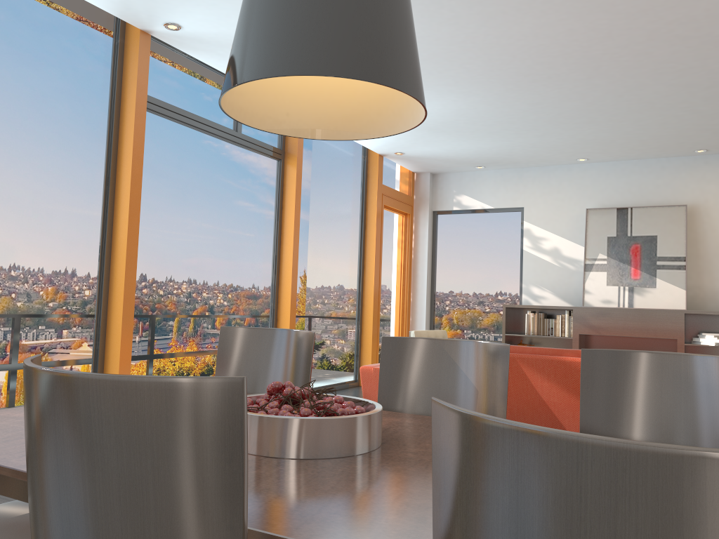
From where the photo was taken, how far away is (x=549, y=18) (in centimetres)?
439

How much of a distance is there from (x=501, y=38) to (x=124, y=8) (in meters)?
2.79

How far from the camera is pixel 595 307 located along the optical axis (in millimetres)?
7751

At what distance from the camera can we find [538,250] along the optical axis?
28.9 feet

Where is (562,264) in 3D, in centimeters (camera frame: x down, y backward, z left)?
(1, -863, -282)

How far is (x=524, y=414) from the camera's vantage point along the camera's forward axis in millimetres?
4037

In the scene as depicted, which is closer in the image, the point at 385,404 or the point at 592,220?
the point at 385,404

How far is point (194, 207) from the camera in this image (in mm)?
5628

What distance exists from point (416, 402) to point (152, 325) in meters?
3.49

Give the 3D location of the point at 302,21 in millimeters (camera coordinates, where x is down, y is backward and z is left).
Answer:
(-573, -1470, 135)

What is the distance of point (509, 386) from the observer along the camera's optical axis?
4.06 m

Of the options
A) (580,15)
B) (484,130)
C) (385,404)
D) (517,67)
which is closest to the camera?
(385,404)

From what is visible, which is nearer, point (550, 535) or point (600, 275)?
point (550, 535)

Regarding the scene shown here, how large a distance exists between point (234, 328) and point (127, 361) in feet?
7.95

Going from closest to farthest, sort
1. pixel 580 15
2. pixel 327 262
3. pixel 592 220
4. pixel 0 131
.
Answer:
1. pixel 0 131
2. pixel 580 15
3. pixel 327 262
4. pixel 592 220

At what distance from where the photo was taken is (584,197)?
28.1ft

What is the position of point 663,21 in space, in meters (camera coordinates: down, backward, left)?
(-1.71, -4.37, -2.13)

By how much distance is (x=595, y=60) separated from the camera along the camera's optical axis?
5.09m

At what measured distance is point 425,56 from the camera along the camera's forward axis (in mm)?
5136

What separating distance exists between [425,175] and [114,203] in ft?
18.5

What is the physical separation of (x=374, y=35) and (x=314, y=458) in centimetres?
102

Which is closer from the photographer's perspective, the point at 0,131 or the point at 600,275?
the point at 0,131

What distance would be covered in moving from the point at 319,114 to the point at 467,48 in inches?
132
